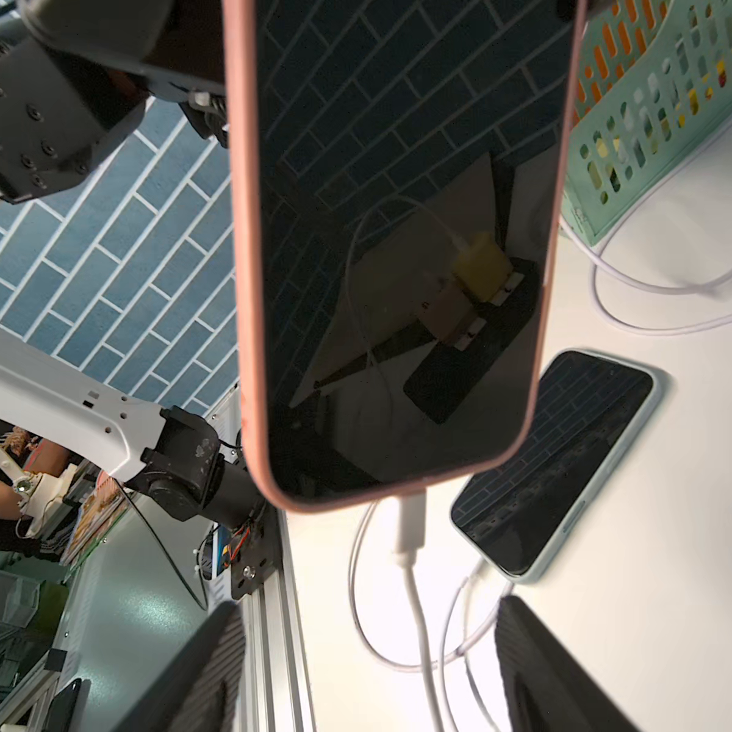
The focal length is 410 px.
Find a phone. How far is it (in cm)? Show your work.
Pixel: (518, 509)
Opposite edges: (485, 556), (620, 359)
Size in the image = sqrt((620 - 485)**2 + (556 - 359)**2) = 239 px
Real size ~ 15.1 cm
Distance = focal length * real size / size in the image = 410 * 15.1 / 239 = 25.9 cm
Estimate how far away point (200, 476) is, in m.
0.44
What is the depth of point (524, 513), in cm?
26.5
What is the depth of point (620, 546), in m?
0.23
